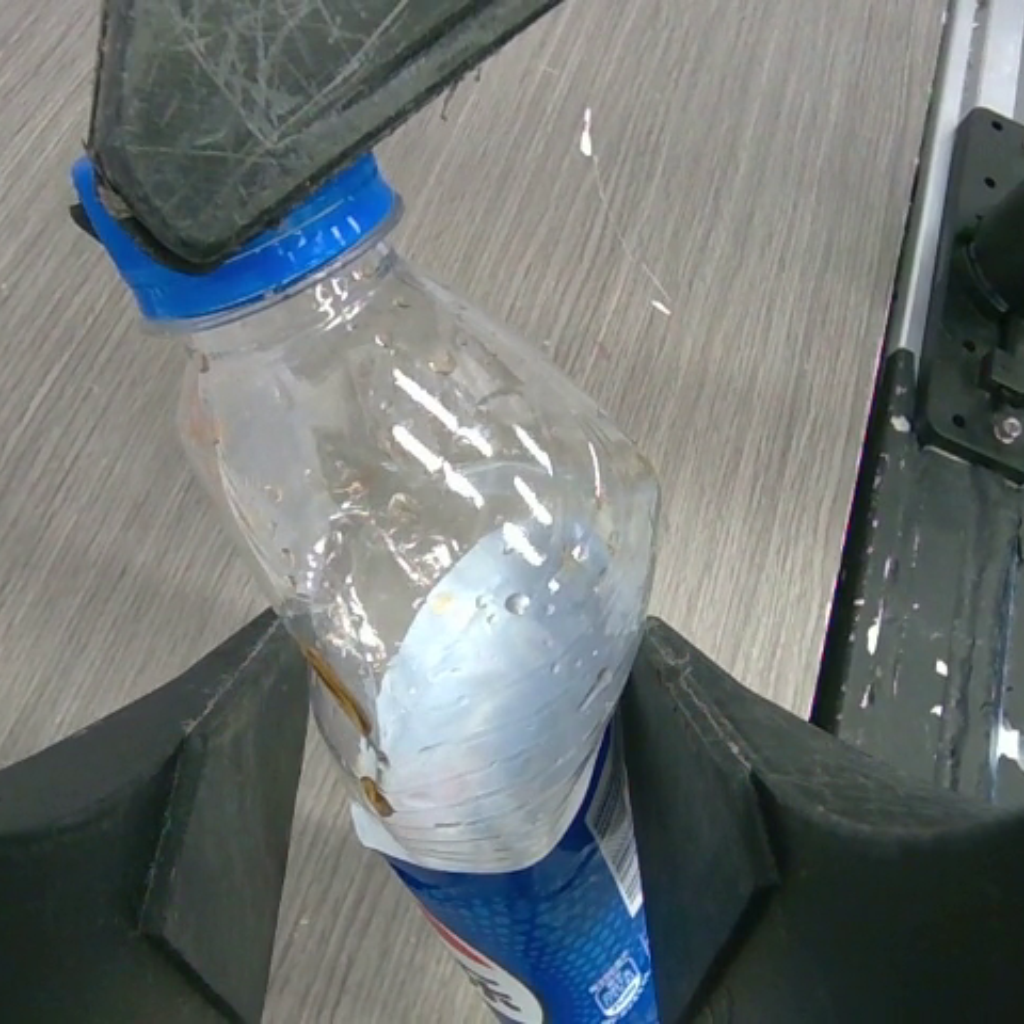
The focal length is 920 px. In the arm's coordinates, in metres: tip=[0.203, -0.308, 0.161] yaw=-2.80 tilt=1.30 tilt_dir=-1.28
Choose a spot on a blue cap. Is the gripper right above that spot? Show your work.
Blue cap: at (340, 218)
Spot straight below the gripper: (456, 627)
Gap right in the image ≈ -0.025 m
Gap up in the image ≈ 0.024 m
Image right, in the arm's axes = (cos(yaw), sin(yaw)) = (cos(-2.80), sin(-2.80)) = (-0.942, -0.335)
Image up, in the arm's axes = (-sin(yaw), cos(yaw)) = (0.335, -0.942)
Move = gap right · image right + gap up · image up = -0.025 · (-0.942, -0.335) + 0.024 · (0.335, -0.942) = (0.032, -0.014) m
New position = tip + move = (0.203, -0.308) + (0.032, -0.014) = (0.235, -0.322) m
Length of the move = √(0.032² + (-0.014)²) = 0.035 m
Lined up (within 0.02 m)? 0.035 ≥ 0.02, so no
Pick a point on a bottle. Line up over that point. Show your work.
Bottle: at (434, 491)
Spot straight below the gripper: (456, 627)
Gap right in the image ≈ -0.012 m
Gap up in the image ≈ 0.000 m
Image right, in the arm's axes = (cos(yaw), sin(yaw)) = (cos(-2.80), sin(-2.80)) = (-0.942, -0.335)
Image up, in the arm's axes = (-sin(yaw), cos(yaw)) = (0.335, -0.942)
Move = gap right · image right + gap up · image up = -0.012 · (-0.942, -0.335) + 0.000 · (0.335, -0.942) = (0.011, 0.004) m
New position = tip + move = (0.203, -0.308) + (0.011, 0.004) = (0.214, -0.304) m
Length of the move = √(0.011² + 0.004²) = 0.012 m
Lined up before the move (within 0.02 m)? 0.012 < 0.02, so yes
